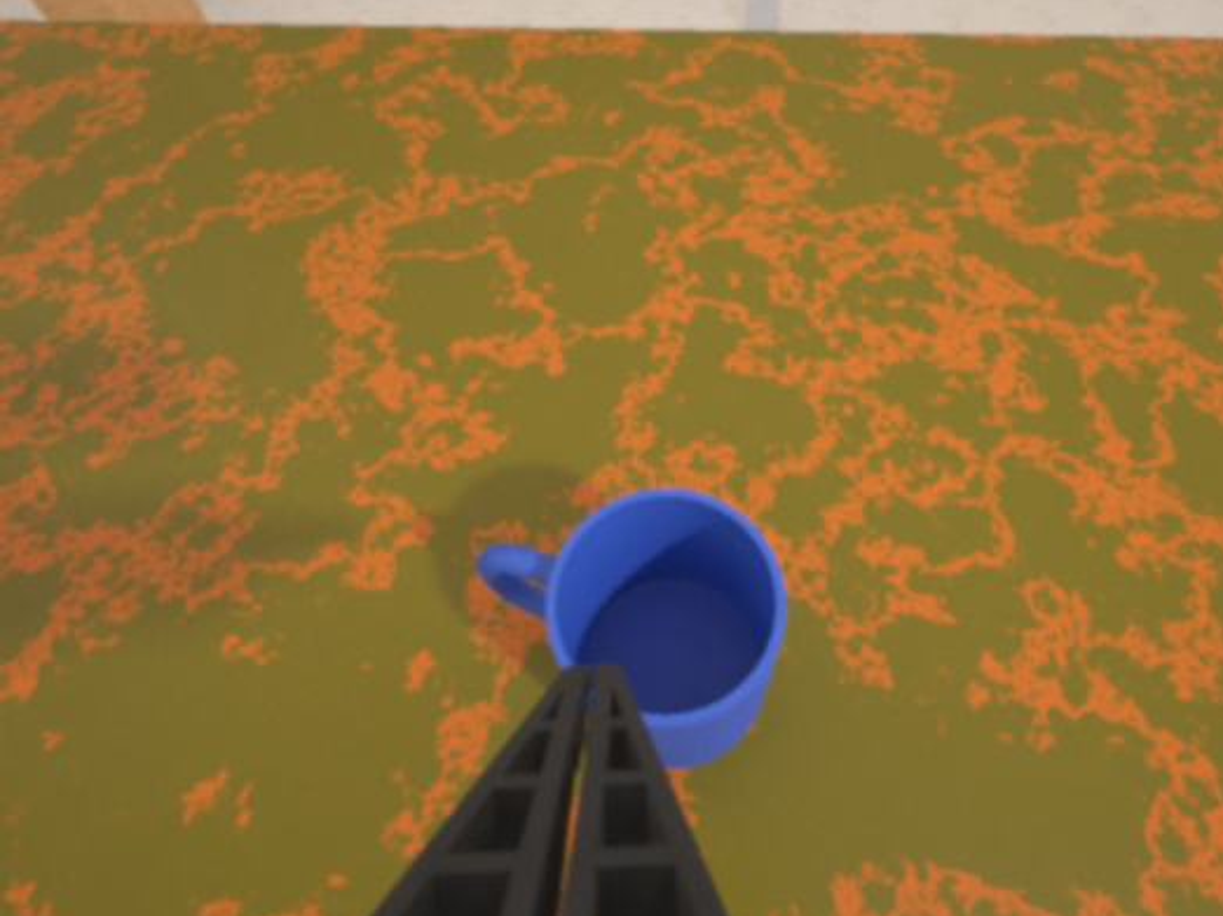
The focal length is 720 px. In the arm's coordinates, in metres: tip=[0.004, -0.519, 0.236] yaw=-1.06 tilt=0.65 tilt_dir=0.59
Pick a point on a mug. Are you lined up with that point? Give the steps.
Mug: at (661, 612)
Going straight down, the gripper lands at: (642, 779)
Gap right in the picture ≈ 0.010 m
Gap up in the picture ≈ 0.060 m
Picture right, in the arm's axes = (cos(yaw), sin(yaw)) = (cos(-1.06), sin(-1.06)) = (0.489, -0.872)
Picture up, in the arm's axes = (-sin(yaw), cos(yaw)) = (0.872, 0.489)
Move = gap right × picture right + gap up × picture up = 0.010 × (0.489, -0.872) + 0.060 × (0.872, 0.489) = (0.057, 0.021) m
Target = tip + move = (0.004, -0.519) + (0.057, 0.021) = (0.061, -0.498) m
Distance to move = √(0.057² + 0.021²) = 0.061 m
Lined up (within 0.02 m)? 0.061 ≥ 0.02, so no
